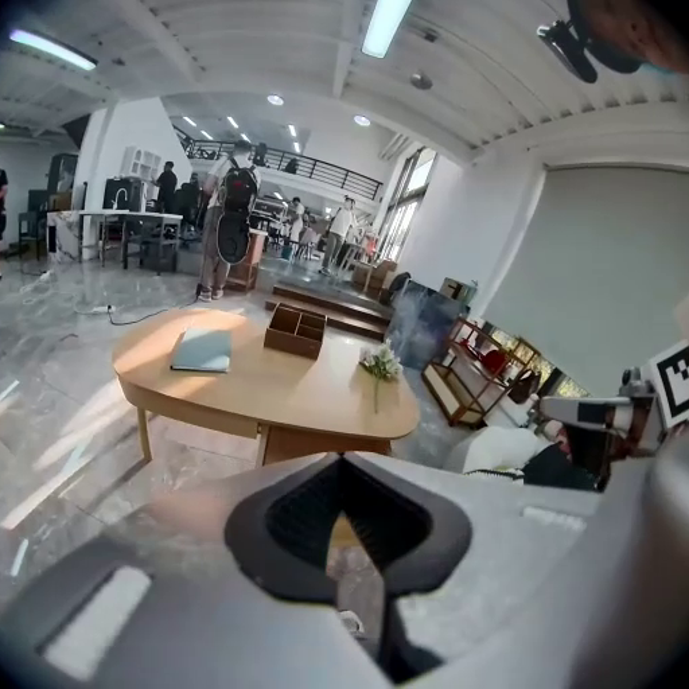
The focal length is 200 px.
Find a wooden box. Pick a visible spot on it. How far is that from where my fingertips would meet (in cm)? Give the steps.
Where the fingertips would meet: pixel (349, 442), depth ≈ 11.0 cm
Wooden box: pixel (296, 331), depth ≈ 65.5 cm
Ahead = object depth − fingertip depth = 65.5 − 11.0 = 54.5 cm
Right of the fingertips ≈ -13.6 cm
Down from the fingertips ≈ -11.3 cm
Distance = √(ahead² + right² + down²) = √(54.5² + (-13.6)² + (-11.3)²) = 57.3 cm
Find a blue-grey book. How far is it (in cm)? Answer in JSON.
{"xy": [202, 351], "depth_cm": 50.8}
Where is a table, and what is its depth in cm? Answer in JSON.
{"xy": [261, 382], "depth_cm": 50.6}
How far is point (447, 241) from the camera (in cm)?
221.1
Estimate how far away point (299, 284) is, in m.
2.608
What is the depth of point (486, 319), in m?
1.632
